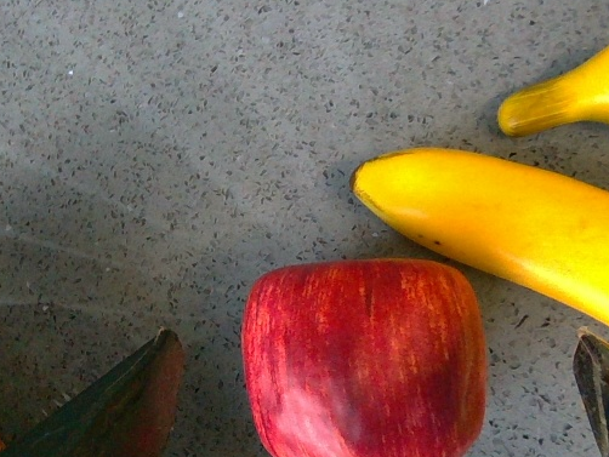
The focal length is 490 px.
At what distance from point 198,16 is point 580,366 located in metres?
0.214

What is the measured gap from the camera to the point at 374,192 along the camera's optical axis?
0.167 m

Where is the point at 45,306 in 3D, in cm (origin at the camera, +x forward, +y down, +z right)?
(21.2, 3.4, -11.2)

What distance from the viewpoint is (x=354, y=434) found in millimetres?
111

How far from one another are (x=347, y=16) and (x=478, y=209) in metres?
0.115

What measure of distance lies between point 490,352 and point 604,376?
92mm

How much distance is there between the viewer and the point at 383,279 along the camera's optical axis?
4.69 inches

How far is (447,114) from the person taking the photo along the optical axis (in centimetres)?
19.7

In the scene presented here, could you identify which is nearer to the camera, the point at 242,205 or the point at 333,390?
the point at 333,390

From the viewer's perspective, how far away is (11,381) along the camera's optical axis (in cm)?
20.6

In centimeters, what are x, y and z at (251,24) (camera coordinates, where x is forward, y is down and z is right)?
(22.4, -9.3, -2.4)

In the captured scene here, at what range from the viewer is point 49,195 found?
0.225m

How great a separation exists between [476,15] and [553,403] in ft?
0.521

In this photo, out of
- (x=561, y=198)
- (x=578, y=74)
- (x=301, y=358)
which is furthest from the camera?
(x=578, y=74)

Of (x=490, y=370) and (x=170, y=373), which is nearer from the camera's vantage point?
(x=170, y=373)

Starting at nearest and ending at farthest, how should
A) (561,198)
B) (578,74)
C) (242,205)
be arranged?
(561,198), (578,74), (242,205)

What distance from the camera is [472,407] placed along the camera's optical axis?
0.400 feet

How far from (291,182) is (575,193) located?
10.7cm

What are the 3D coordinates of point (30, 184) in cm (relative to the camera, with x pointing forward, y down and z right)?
(22.8, -2.0, -12.6)

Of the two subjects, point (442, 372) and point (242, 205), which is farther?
point (242, 205)

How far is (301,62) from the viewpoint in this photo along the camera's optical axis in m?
0.215

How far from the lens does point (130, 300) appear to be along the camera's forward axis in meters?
0.206

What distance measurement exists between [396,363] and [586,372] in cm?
4.0
